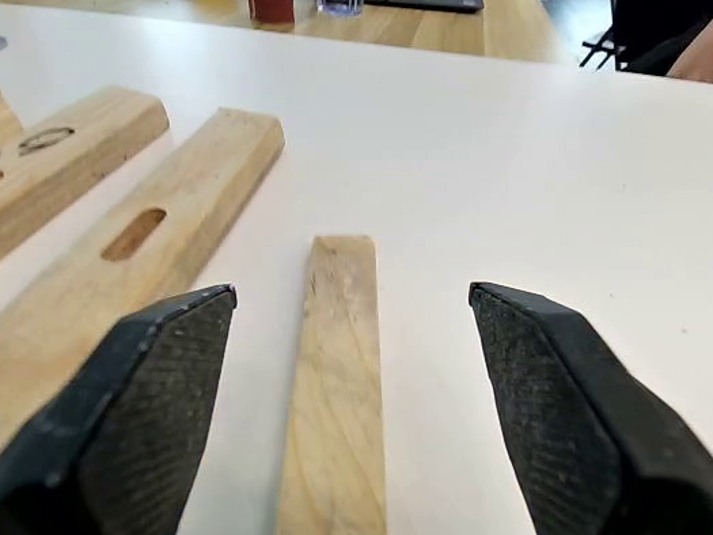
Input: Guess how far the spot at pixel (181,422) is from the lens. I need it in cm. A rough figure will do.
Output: 7 cm
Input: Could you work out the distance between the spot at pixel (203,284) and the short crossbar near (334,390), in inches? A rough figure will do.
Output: 3 in
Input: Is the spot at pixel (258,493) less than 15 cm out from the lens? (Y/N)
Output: Y
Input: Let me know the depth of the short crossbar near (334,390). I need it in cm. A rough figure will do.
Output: 12 cm
